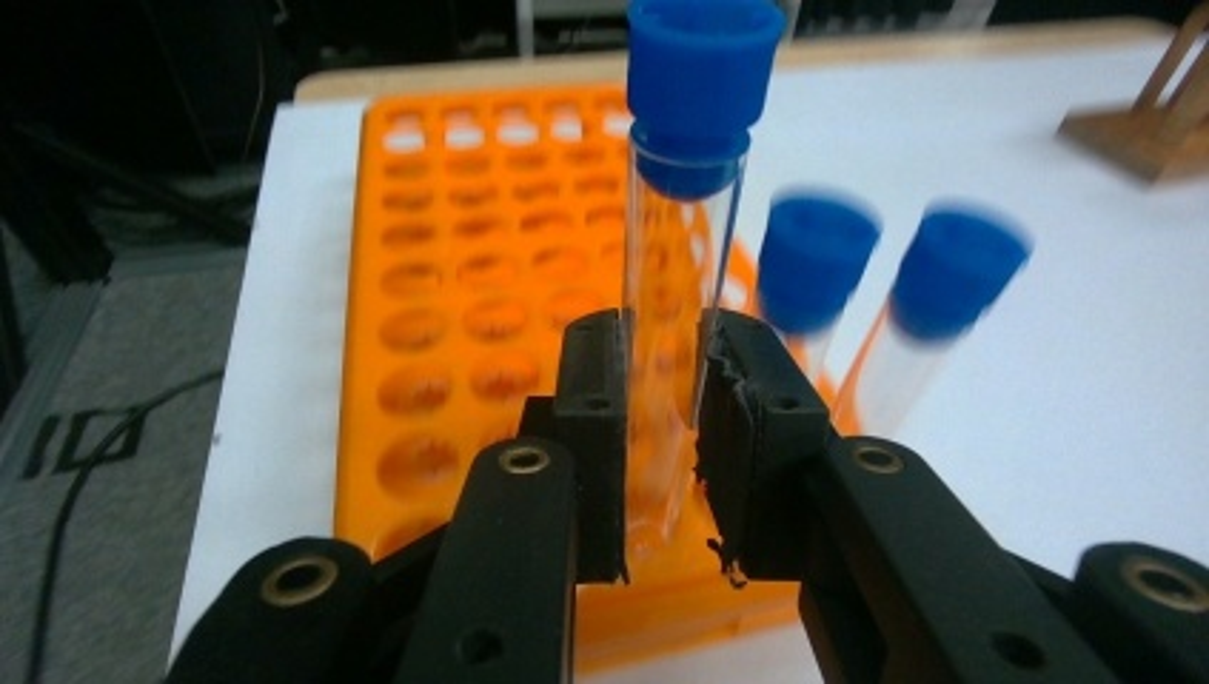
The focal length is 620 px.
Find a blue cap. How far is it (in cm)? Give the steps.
Pixel: (819, 237)
Edge pixels: (763, 252), (860, 276)
Apparent span = sqrt((860 - 763)**2 + (276 - 252)**2) = 100 px
True span ~ 1.4 cm
Depth = focal length * true span / apparent span = 620 * 1.4 / 100 = 8.7 cm
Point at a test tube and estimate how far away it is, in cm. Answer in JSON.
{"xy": [968, 252], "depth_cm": 9.3}
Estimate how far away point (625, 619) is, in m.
0.12
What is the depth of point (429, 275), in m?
0.19
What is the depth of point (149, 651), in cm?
73.4
